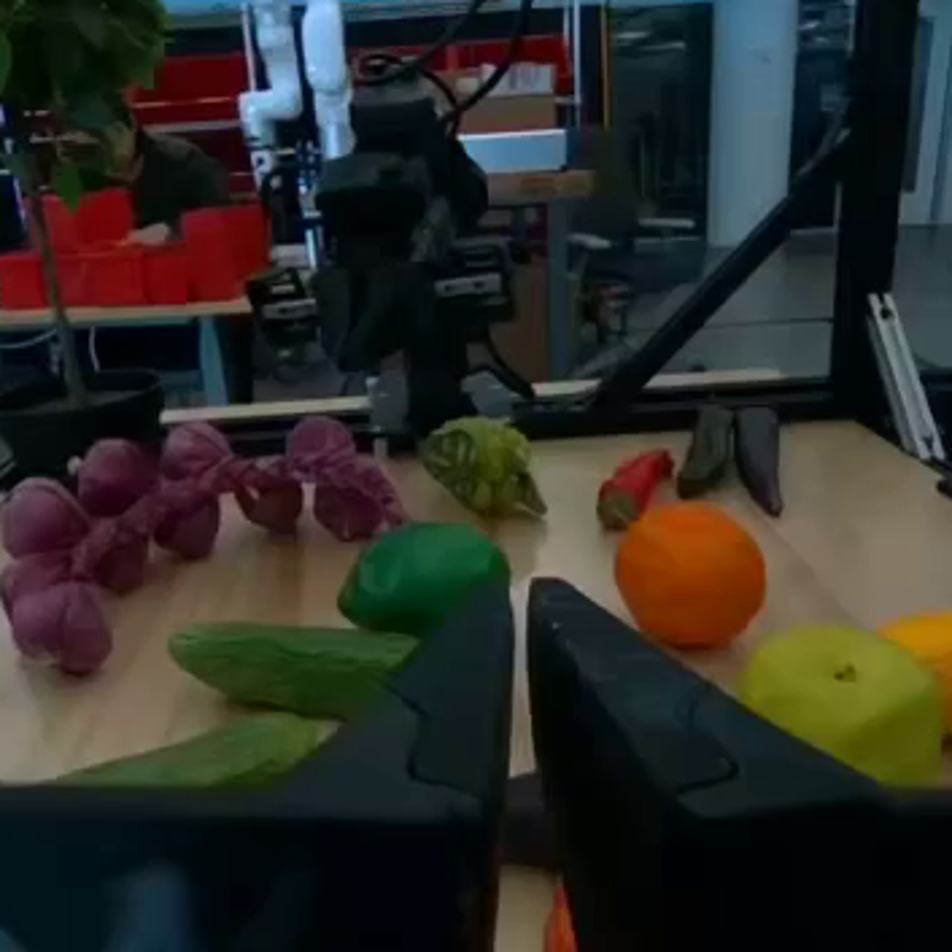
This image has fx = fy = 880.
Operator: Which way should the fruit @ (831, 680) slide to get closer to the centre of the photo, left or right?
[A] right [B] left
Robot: [B] left
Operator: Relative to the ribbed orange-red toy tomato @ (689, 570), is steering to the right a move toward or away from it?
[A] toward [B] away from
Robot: [A] toward
